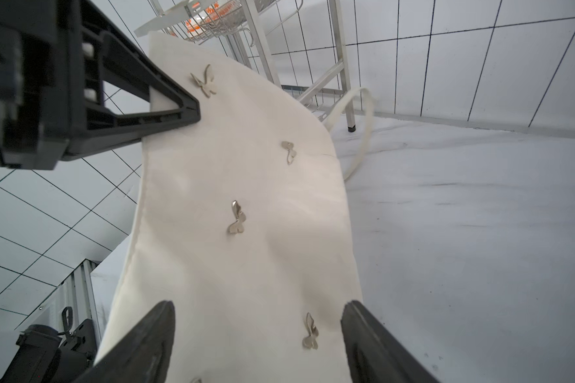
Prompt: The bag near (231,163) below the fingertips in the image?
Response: No

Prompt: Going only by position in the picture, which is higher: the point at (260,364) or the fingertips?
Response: The fingertips

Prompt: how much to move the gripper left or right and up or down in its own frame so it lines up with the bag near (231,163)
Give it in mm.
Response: Left by 24mm and up by 23mm

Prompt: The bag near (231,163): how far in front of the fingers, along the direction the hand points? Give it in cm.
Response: About 10.7cm

